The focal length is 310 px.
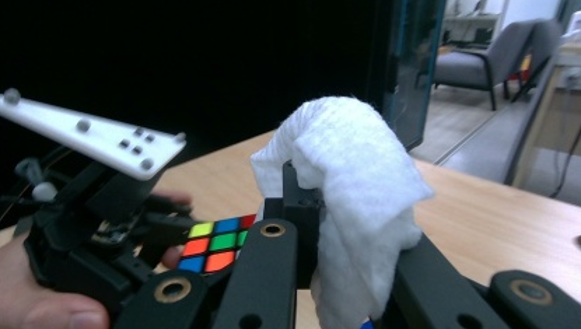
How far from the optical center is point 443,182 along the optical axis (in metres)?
0.462

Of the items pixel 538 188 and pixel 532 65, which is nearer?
pixel 538 188

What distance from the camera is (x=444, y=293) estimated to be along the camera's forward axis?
54 mm

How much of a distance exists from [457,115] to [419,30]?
1491mm

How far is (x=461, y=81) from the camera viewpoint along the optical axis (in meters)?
2.894

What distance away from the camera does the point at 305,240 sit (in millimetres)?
81

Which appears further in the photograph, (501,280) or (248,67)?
(248,67)

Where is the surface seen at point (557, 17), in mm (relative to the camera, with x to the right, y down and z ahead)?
(2956, -1627, 3333)

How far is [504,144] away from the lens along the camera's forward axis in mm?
2137

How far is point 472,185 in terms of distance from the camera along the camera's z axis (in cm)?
45.5

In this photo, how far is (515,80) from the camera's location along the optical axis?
11.021 ft

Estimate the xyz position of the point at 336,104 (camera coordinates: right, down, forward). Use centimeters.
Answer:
(1.3, -1.7, 8.5)

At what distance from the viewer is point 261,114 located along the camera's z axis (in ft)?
4.582

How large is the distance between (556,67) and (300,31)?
1.037m

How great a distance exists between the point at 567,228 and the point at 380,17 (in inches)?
43.89

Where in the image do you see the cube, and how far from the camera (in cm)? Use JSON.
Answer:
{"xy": [214, 251], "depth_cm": 19.2}

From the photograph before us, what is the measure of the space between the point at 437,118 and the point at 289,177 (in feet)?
9.567

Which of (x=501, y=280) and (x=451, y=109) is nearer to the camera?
(x=501, y=280)

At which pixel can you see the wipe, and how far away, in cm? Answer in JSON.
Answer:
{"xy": [353, 179], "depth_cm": 6.9}
